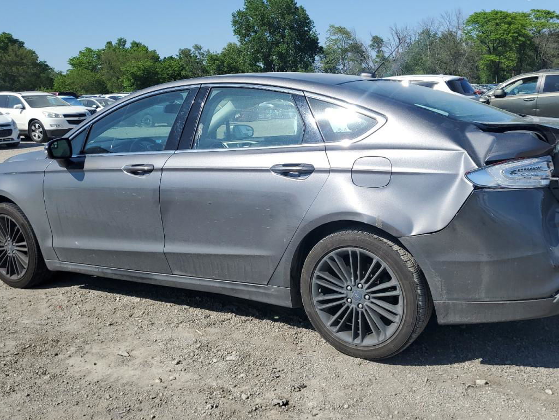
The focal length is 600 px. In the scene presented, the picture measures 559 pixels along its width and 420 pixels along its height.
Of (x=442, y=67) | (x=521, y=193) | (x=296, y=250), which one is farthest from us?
(x=442, y=67)

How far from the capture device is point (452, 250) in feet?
10.1

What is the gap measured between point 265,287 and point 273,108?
1.13 meters

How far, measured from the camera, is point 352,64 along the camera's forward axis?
155ft

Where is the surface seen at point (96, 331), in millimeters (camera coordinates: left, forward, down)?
(1270, 4177, 840)

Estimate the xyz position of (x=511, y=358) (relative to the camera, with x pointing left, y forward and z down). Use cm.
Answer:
(-135, 343, 86)

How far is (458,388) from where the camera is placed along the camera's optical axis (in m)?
3.14

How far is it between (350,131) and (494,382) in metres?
1.59

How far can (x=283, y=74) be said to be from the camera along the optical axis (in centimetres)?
404

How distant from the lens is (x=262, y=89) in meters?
3.91

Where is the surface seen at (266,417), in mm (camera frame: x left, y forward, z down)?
(62, 2961, 1028)

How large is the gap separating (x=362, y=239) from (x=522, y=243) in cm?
83

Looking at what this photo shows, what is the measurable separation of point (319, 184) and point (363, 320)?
0.83 meters

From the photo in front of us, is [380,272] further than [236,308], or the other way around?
[236,308]

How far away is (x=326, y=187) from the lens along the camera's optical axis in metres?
3.40

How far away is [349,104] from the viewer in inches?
139

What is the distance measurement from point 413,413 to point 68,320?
266 cm

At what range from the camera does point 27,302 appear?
4.78 metres

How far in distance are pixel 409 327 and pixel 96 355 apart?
1955mm

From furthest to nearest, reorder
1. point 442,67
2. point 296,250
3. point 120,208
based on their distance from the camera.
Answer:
point 442,67
point 120,208
point 296,250

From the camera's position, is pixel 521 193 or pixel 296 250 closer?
pixel 521 193

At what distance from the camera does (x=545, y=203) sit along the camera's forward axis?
306cm

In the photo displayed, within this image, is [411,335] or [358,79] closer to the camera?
[411,335]
